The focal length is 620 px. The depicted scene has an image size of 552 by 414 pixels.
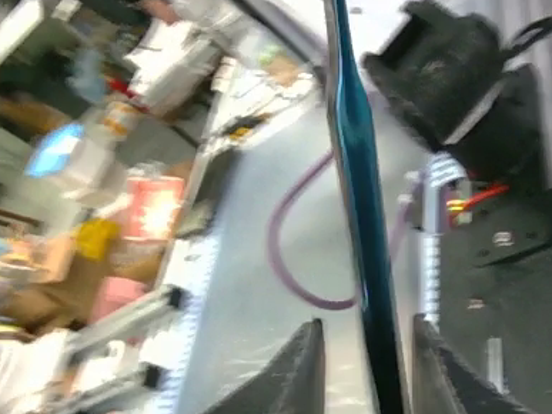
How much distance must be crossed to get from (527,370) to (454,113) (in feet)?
0.583

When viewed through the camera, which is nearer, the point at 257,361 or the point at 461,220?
the point at 461,220

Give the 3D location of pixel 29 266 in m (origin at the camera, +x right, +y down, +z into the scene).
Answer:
(-1.041, 0.264, 2.834)

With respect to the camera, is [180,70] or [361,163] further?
[180,70]

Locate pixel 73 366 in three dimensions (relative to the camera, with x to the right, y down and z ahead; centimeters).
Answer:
(-30.1, 24.3, 97.1)

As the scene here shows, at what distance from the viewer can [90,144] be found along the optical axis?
2802mm

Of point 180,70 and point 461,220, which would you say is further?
point 180,70

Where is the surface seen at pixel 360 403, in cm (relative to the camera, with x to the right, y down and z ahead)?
(6.7, 15.5, 47.1)

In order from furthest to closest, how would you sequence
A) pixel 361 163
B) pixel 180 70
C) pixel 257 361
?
1. pixel 180 70
2. pixel 257 361
3. pixel 361 163

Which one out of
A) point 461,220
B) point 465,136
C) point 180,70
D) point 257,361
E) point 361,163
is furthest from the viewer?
point 180,70

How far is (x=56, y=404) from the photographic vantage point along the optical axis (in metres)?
0.896

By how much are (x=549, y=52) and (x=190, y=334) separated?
0.504 meters

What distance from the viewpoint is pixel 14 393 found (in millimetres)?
986

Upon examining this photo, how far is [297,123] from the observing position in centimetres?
84.1

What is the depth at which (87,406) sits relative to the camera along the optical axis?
822mm

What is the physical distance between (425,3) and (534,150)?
143 millimetres

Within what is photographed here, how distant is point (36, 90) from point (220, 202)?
3524mm

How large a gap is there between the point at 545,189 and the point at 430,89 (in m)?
0.124

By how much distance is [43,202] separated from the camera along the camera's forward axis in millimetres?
4280

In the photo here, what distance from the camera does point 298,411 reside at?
108 mm

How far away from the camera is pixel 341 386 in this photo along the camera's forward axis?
1.633 feet

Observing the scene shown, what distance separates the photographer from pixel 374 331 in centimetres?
11.3

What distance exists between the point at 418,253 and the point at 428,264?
2.0cm
